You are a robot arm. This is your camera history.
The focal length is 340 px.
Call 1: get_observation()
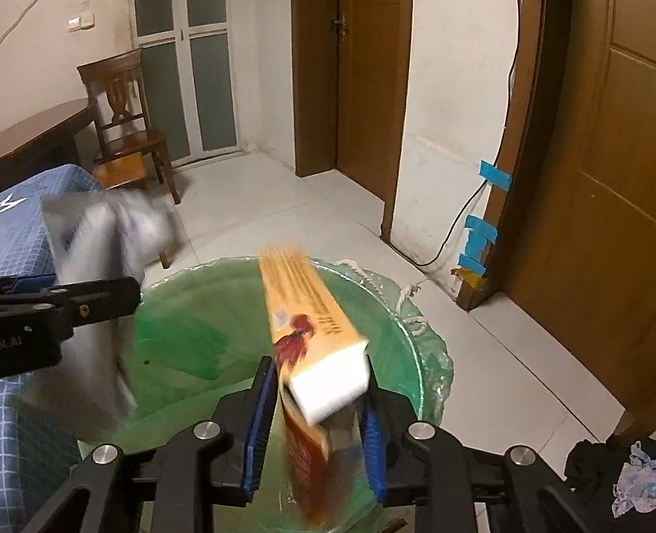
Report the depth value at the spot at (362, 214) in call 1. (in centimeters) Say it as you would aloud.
one hundred eighty-two centimetres

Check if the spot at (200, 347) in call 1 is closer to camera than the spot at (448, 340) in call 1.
yes

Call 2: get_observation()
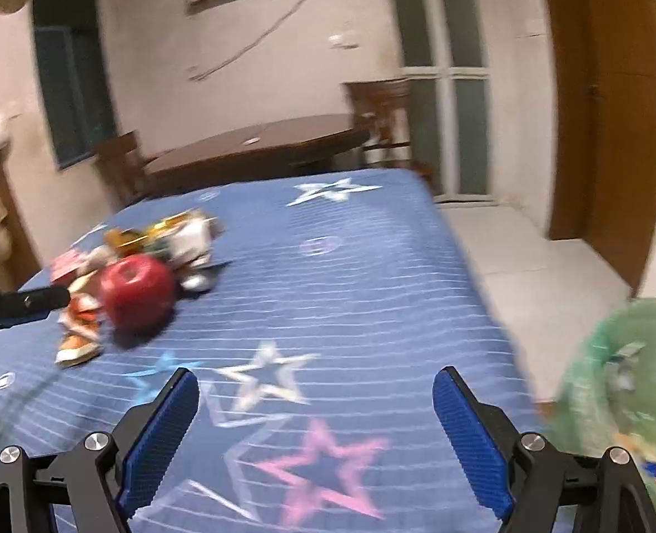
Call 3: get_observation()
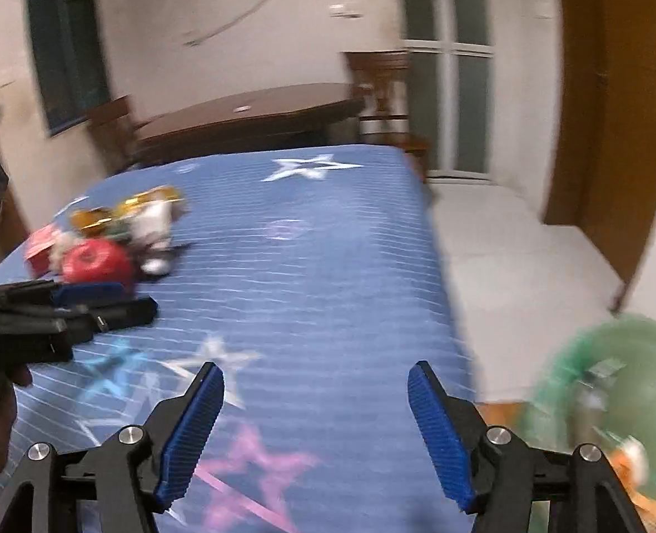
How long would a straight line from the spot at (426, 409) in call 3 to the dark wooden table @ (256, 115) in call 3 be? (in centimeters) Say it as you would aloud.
one hundred twenty-one centimetres

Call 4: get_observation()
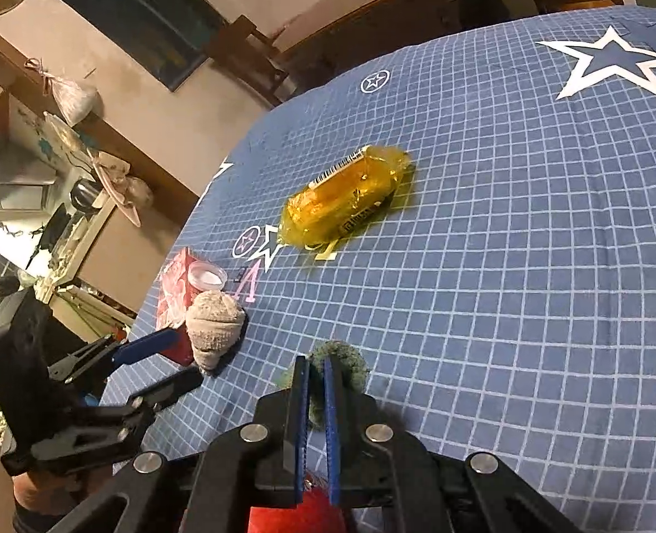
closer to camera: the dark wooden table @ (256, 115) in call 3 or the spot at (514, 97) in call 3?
the dark wooden table @ (256, 115) in call 3

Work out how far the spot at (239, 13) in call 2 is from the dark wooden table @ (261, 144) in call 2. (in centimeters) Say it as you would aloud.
one hundred forty-five centimetres

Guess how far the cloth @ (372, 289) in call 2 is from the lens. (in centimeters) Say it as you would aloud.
thirty-two centimetres

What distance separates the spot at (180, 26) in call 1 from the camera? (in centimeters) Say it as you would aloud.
one hundred seventy-three centimetres

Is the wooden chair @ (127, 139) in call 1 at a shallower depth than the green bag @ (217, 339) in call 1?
no

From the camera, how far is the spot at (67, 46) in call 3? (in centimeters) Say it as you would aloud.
one hundred thirty-three centimetres

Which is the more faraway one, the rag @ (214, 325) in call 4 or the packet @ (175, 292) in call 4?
the packet

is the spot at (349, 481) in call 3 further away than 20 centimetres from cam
no

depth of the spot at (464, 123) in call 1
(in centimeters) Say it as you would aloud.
one hundred two centimetres

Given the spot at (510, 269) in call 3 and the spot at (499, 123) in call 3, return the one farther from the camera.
the spot at (499, 123) in call 3

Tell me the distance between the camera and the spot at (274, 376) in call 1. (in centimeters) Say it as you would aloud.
eleven centimetres

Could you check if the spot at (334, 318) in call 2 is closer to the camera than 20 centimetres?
no

